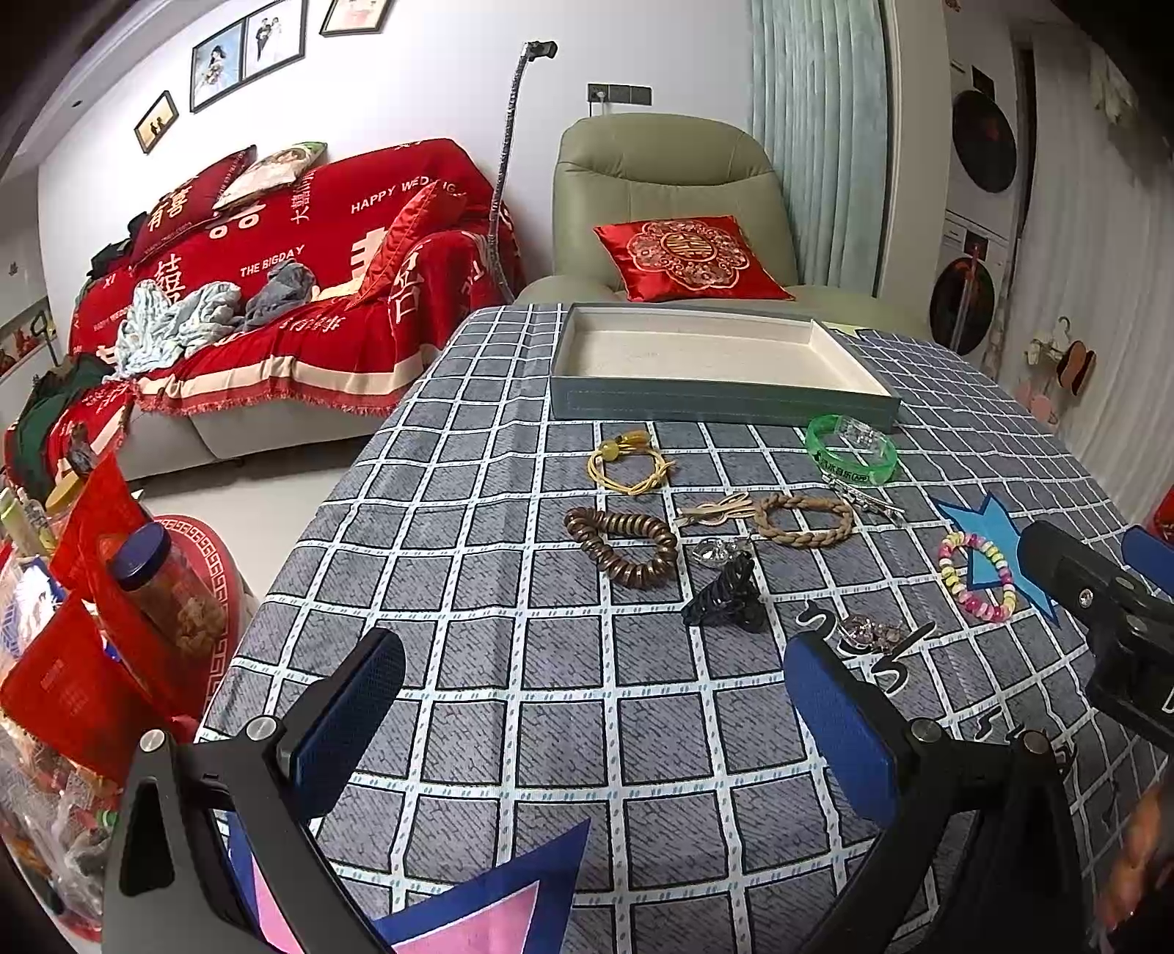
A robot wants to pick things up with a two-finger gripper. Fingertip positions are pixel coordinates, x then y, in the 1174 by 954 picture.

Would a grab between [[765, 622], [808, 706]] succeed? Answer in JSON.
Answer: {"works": false, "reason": "misses"}

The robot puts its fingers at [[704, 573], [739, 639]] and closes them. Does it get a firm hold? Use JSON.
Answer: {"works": true}

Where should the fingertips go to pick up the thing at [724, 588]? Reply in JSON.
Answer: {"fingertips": [[708, 573], [740, 638]]}

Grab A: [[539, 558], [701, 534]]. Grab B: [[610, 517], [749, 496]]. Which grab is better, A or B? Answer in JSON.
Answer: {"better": "A", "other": "slips"}

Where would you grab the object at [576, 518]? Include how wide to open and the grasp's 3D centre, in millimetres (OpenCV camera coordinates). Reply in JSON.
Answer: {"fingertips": [[571, 575], [665, 516]], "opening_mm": 65, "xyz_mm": [15, 22, 232]}

